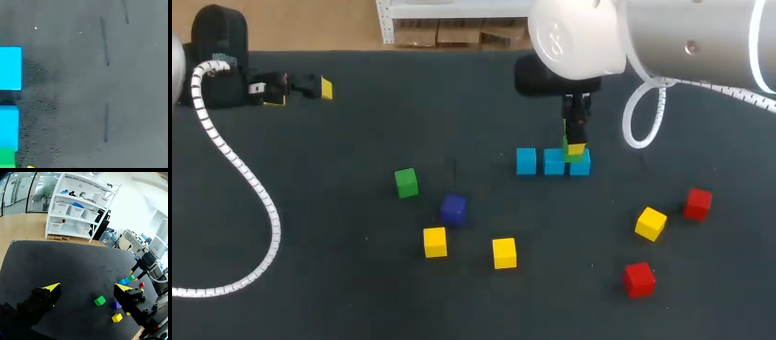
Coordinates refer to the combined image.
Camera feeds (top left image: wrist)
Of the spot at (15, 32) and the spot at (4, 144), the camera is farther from the spot at (15, 32).
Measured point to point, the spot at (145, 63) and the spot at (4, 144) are 0.160 m apart.
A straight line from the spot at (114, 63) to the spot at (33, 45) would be 0.078 m long.
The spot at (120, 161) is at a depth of 0.183 m.
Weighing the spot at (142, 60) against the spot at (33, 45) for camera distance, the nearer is the spot at (33, 45).
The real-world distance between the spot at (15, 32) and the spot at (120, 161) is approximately 0.162 m.
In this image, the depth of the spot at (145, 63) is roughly 0.193 m.
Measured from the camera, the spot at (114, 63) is 0.178 m away.
